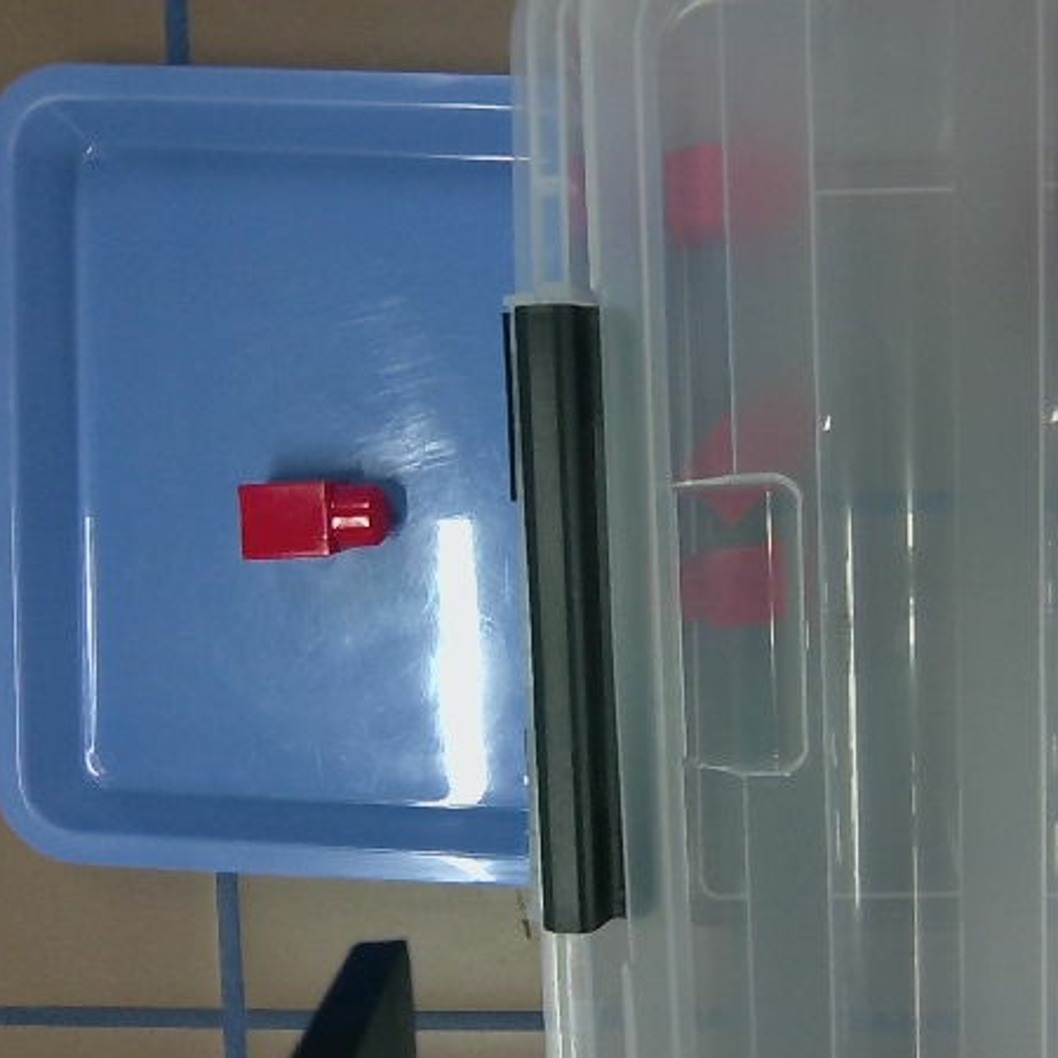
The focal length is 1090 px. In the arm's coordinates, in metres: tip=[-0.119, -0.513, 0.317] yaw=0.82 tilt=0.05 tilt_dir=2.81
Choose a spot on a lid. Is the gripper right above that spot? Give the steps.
Lid: at (248, 269)
Spot straight below the gripper: (702, 650)
Gap right in the picture ≈ -0.190 m
Gap up in the picture ≈ 0.169 m
Picture right, in the arm's axes = (cos(yaw), sin(yaw)) = (cos(0.82), sin(0.82)) = (0.682, 0.731)
Picture up, in the arm's axes = (-sin(yaw), cos(yaw)) = (-0.731, 0.682)
Move = gap right × picture right + gap up × picture up = -0.190 × (0.682, 0.731) + 0.169 × (-0.731, 0.682) = (-0.253, -0.024) m
Goal = tip + move = (-0.119, -0.513) + (-0.253, -0.024) = (-0.372, -0.537) m
Length of the move = √((-0.253)² + (-0.024)²) = 0.254 m
Lined up (within 0.02 m)? 0.254 ≥ 0.02, so no
